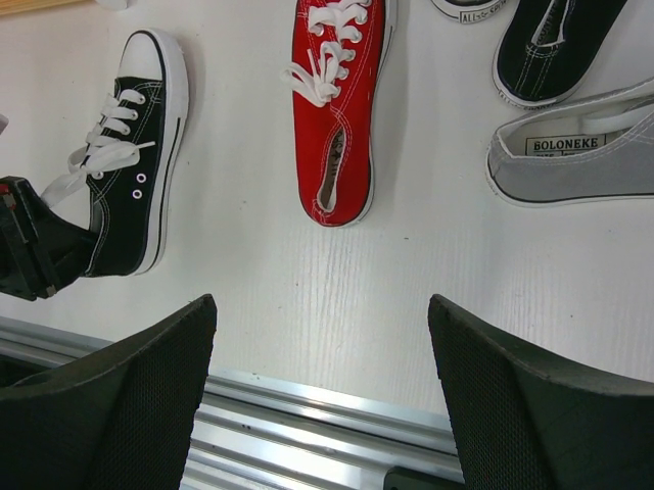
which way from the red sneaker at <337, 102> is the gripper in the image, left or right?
left
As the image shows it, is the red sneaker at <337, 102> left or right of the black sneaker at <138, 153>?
right
